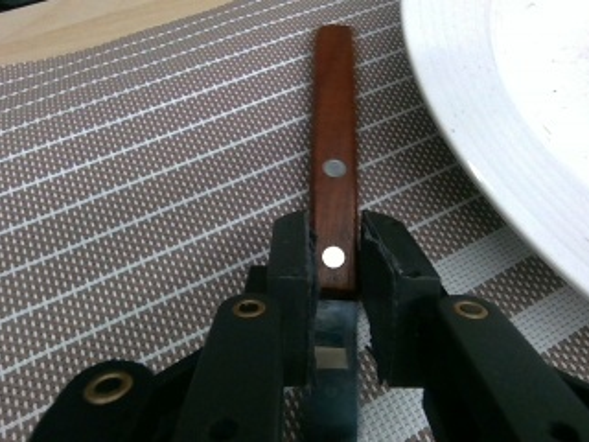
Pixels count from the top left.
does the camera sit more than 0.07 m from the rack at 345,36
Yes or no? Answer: not found
What is the direct line distance between pixel 120,50 and pixel 196,319? Answer: approx. 0.115 m
How far would I have to move to get from pixel 32,37 to the knife at 334,197 in a straight line? Answer: approx. 0.163 m
